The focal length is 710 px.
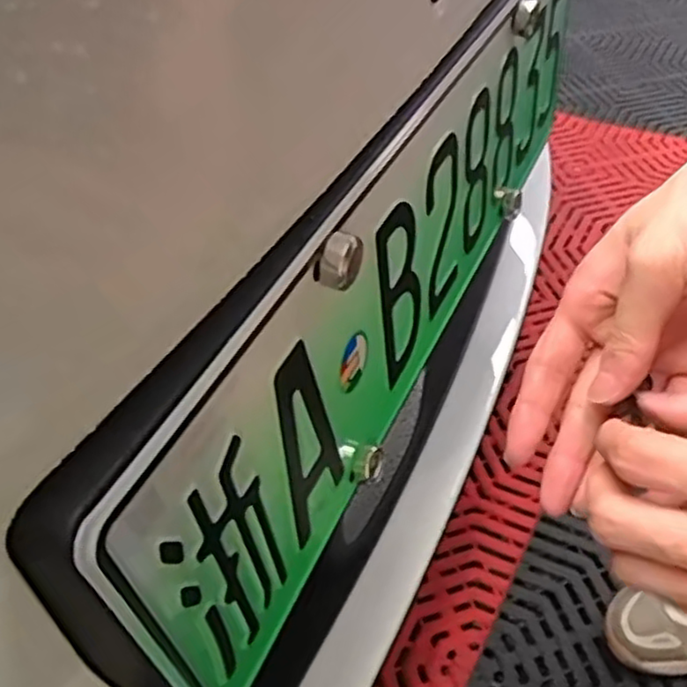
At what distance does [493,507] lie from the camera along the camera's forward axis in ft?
2.696

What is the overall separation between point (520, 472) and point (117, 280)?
715 millimetres

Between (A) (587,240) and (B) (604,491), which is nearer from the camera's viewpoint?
(B) (604,491)

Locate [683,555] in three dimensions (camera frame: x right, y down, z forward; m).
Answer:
(0.113, 0.070, 0.218)

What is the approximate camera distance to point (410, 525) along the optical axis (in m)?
0.506

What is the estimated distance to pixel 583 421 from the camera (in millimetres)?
289

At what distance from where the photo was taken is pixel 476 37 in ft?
1.099

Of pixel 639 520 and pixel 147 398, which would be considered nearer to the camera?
pixel 147 398

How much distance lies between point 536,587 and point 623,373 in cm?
55.0

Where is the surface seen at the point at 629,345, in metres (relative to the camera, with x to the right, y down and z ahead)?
(0.112, 0.001, 0.265)

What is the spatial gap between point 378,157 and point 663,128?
1.356 metres

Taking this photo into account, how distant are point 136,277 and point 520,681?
24.32 inches

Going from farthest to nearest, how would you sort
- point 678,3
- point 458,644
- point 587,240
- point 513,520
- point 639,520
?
point 678,3 → point 587,240 → point 513,520 → point 458,644 → point 639,520

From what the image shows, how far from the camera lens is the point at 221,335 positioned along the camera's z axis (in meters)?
0.202

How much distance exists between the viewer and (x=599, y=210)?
1243 millimetres

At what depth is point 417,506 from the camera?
1.679 feet

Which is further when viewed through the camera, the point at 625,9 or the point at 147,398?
the point at 625,9

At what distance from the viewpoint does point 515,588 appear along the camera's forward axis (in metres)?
0.744

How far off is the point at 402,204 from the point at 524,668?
571 mm

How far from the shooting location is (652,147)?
4.508 ft

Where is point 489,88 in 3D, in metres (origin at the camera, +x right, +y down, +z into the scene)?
(0.076, -0.129, 0.369)

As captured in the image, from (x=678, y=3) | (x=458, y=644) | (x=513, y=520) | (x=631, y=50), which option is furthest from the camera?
(x=678, y=3)

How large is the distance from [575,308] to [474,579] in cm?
55.2
